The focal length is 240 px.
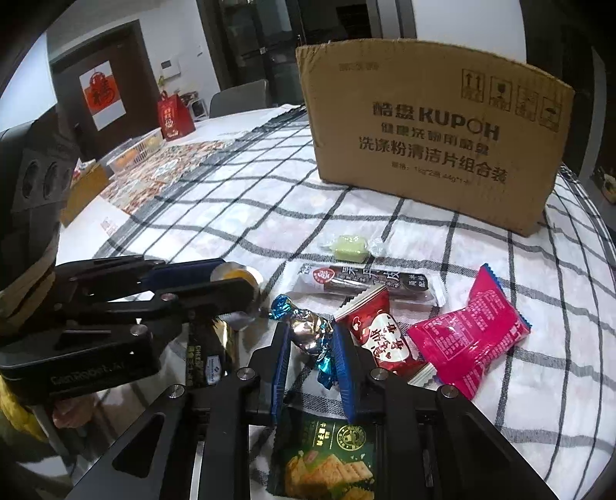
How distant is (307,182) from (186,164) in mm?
331

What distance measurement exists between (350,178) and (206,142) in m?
0.486

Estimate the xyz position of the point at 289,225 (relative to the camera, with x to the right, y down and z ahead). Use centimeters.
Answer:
(-2.0, -3.6, 21.1)

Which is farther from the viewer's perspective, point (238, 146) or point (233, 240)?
point (238, 146)

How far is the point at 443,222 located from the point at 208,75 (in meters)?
2.230

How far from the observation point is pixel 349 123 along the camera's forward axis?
7.06 inches

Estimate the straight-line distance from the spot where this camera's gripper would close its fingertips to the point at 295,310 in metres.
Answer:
0.015

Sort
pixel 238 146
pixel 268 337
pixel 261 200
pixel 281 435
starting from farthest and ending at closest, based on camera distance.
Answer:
1. pixel 238 146
2. pixel 261 200
3. pixel 268 337
4. pixel 281 435

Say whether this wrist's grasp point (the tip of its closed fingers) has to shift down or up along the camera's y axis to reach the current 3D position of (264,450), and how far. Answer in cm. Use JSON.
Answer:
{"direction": "down", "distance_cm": 6.2}

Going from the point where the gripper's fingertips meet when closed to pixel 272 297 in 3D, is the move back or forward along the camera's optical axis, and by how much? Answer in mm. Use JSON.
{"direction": "forward", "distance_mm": 33}

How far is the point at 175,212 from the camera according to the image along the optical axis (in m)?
0.277

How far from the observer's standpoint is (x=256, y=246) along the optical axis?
0.200m

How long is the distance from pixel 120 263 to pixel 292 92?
1.819m

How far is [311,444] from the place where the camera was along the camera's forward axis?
90mm

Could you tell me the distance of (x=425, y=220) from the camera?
188mm

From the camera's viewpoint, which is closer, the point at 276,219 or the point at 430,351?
the point at 430,351

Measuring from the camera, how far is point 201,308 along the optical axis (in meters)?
0.101

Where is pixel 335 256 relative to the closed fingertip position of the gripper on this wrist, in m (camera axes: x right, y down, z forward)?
(0.016, -0.043, 0.045)

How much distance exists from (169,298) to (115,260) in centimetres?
8.4

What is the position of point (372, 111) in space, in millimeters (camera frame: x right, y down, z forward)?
(49, -125, 159)

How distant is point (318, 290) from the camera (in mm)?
147

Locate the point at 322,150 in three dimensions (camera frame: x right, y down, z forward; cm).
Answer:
(1.0, -11.4, 21.7)

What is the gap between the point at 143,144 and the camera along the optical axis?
0.603 m

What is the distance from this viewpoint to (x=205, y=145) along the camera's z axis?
498mm

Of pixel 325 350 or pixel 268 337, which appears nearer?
pixel 325 350

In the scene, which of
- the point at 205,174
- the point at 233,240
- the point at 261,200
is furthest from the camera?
the point at 205,174

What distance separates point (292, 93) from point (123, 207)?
62.63 inches
